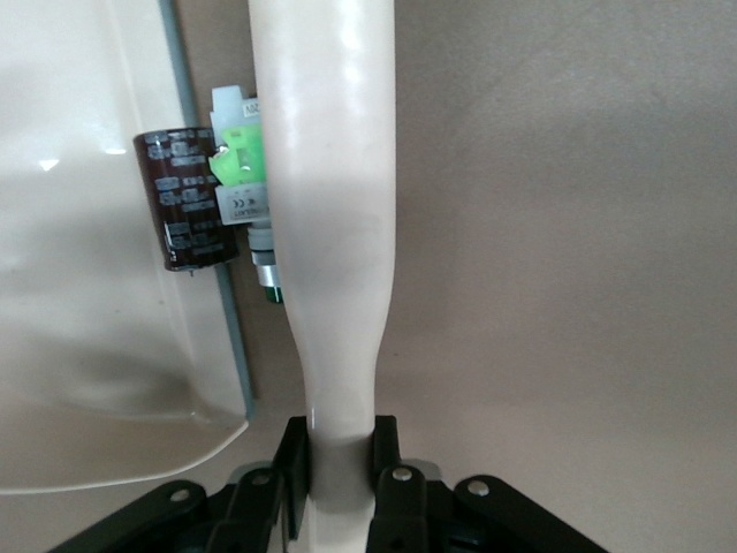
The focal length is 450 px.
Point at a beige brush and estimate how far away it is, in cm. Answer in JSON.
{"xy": [328, 230], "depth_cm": 13.0}
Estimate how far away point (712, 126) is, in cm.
16.9
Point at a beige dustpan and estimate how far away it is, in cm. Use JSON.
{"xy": [81, 289], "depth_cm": 20.8}
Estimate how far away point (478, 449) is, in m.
0.22
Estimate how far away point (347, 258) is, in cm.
13.2
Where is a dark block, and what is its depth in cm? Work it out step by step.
Location: (185, 212)
Edge pixels: (171, 129), (201, 267)
Span in pixels = √((201 − 171)² + (267 − 129)²) = 141 px
Physical span ≈ 5.3 cm
Distance = focal length × physical span / span in pixels = 450 × 5.3 / 141 = 16.9 cm
